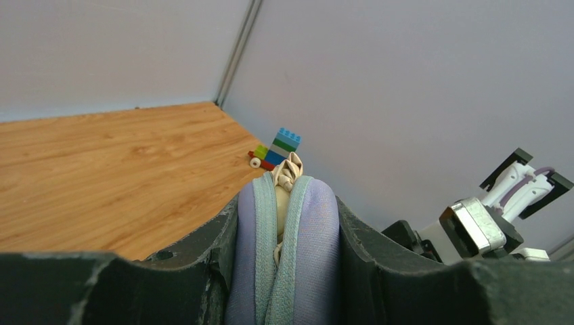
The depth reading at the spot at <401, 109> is 76.1 cm.
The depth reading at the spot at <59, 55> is 56.7 cm.
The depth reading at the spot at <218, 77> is 97.6 cm.
